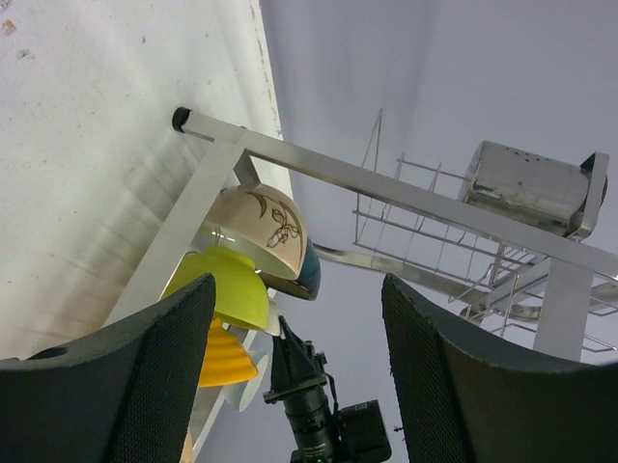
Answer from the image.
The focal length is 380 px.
Could you tell me how far apart point (390, 42) and point (235, 171) really are? (Unit: meters) Reply in plain English. Answer: Just about 0.216 m.
Verify: point (390, 42) has smaller depth from the camera than point (235, 171). Return a boolean. Answer: false
how far away is point (233, 346) from the camera in this shot
(Unit: meters) Reply in plain English. Answer: Its depth is about 0.320 m.
